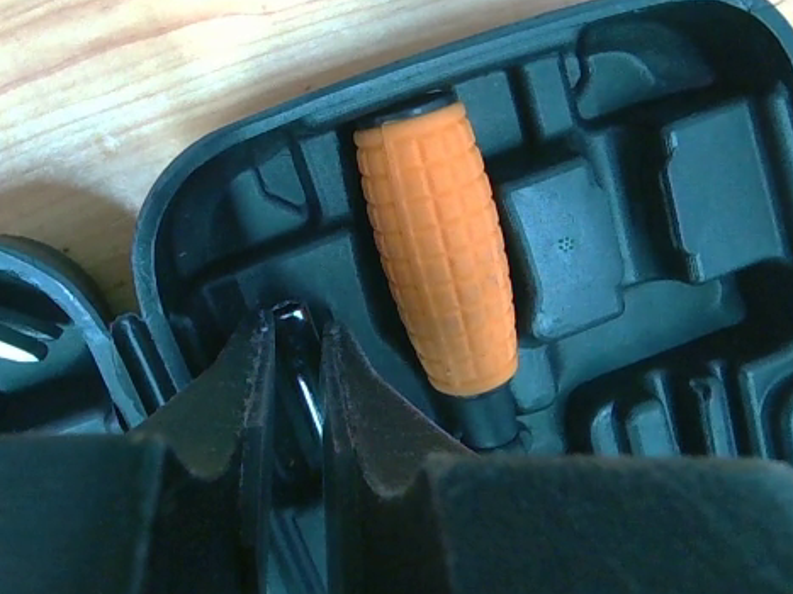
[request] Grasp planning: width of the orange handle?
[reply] 23mm
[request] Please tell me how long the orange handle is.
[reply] 58mm
